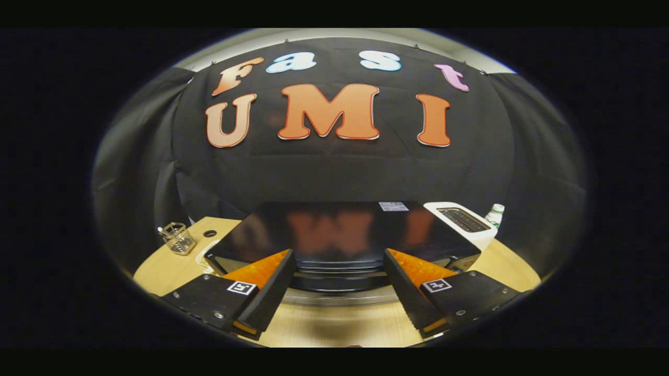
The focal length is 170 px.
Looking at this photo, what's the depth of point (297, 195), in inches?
About 29.4 in
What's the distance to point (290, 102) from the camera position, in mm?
About 616 mm
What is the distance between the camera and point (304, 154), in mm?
About 693 mm
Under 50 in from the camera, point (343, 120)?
Yes
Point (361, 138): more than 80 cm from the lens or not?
No
